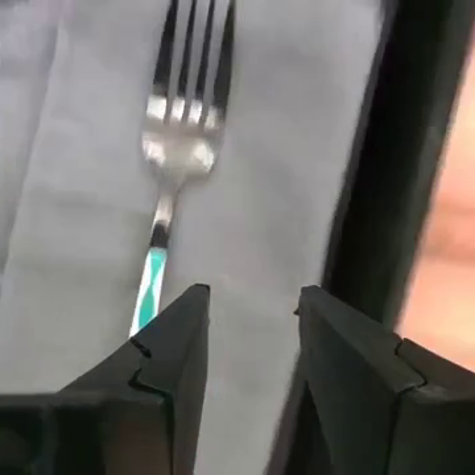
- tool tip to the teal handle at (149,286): 6.1 cm
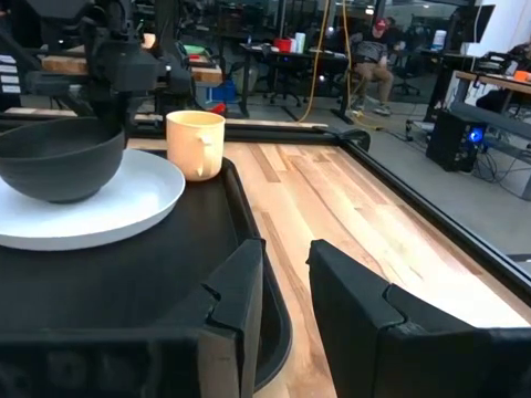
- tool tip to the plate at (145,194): 39.5 cm
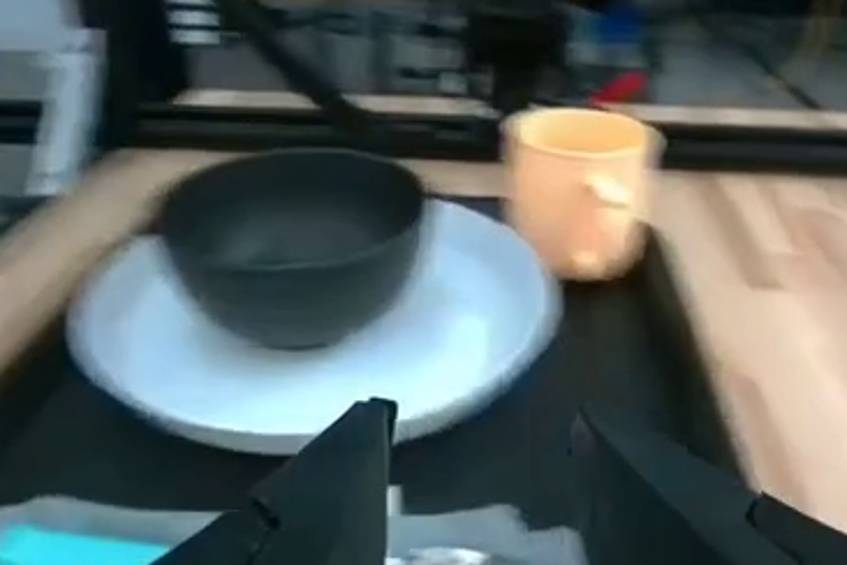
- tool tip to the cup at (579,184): 34.2 cm
